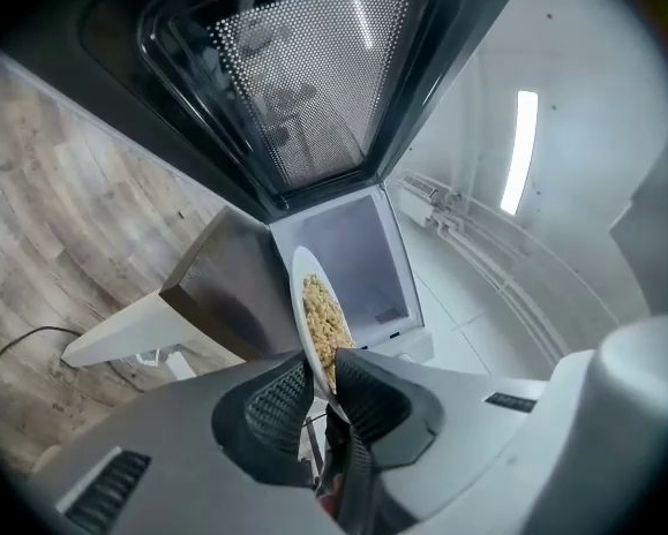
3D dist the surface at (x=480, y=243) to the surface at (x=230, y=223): 3.25 m
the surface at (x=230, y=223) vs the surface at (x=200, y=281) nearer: The surface at (x=200, y=281)
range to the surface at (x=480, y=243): 2.30 m
